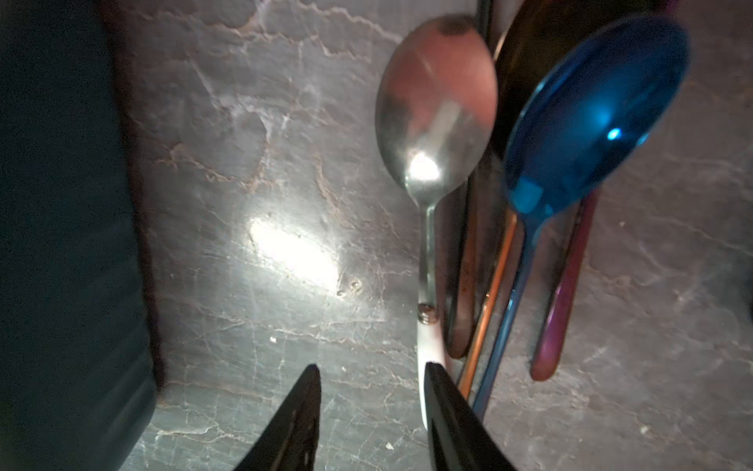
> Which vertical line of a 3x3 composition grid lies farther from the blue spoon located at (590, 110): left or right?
left
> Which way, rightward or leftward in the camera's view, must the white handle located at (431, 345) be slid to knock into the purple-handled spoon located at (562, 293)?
rightward
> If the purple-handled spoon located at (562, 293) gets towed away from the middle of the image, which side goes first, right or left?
right
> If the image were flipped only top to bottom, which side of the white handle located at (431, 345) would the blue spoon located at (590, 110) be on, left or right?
right
